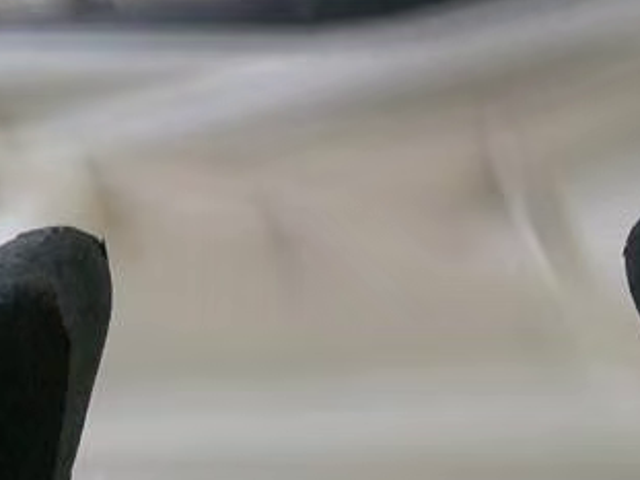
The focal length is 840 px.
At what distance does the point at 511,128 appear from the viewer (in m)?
0.330

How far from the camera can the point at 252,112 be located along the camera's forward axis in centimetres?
36.1

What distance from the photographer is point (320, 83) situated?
0.357 metres

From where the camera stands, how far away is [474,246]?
0.894 feet

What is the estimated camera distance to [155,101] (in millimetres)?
371
